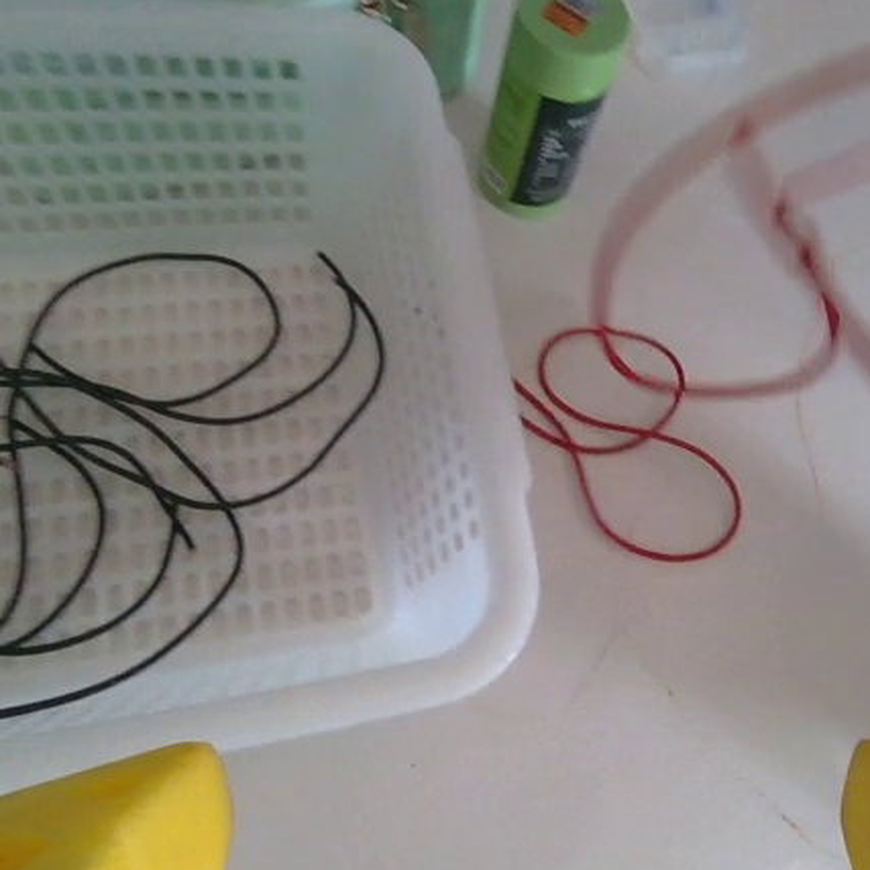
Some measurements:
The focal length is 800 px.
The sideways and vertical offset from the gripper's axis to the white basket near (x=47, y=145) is 7.6 inches left and 2.3 inches up.
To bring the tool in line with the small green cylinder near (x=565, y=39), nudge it right.
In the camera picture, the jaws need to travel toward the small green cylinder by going up.
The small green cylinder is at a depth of 13.0 inches.
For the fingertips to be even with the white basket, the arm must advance 10.8 inches.
